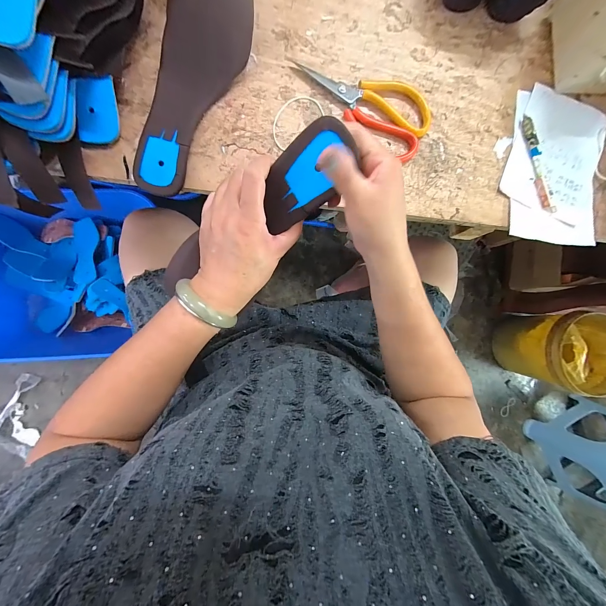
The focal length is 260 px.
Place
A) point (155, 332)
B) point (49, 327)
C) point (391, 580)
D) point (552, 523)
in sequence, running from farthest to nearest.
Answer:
point (49, 327) → point (155, 332) → point (552, 523) → point (391, 580)

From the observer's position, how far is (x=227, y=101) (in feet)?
1.104

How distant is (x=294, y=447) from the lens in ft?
0.724

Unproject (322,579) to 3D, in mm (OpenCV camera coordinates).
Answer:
(11, 159, 152)

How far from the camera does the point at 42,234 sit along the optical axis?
894 millimetres

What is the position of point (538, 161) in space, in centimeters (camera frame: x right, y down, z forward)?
(32.9, -19.7, 36.9)

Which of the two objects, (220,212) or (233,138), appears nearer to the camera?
(220,212)

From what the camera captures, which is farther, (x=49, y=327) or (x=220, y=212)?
(x=49, y=327)

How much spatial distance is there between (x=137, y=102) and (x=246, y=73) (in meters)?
0.140

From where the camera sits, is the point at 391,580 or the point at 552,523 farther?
the point at 552,523

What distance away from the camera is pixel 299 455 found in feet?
0.704

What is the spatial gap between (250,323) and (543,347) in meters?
1.005

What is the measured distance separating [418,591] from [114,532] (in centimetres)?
17.2

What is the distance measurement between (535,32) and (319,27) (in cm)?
31.8

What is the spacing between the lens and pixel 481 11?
0.378 m

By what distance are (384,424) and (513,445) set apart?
131.8 centimetres

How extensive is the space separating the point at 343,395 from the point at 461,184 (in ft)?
1.079

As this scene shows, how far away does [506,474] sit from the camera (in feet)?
0.712

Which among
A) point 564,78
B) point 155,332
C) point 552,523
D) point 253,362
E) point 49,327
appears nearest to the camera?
point 552,523

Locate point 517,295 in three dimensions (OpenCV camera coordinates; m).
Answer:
(0.841, -0.028, 1.038)

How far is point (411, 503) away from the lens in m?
0.175

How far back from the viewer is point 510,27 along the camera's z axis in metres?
0.380

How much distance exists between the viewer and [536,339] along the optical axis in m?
0.933
